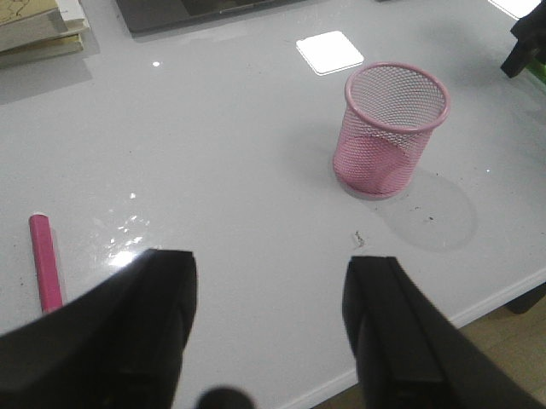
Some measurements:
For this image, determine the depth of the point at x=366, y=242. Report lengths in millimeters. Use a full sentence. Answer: The distance between the camera and the point at x=366, y=242 comes out to 382 mm.
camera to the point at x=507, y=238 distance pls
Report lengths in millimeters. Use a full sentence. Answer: From the viewpoint of this photo, the point at x=507, y=238 is 390 mm away.
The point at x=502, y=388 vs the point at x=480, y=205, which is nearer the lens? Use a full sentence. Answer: Measured from the camera, the closer of the point at x=502, y=388 and the point at x=480, y=205 is the point at x=502, y=388.
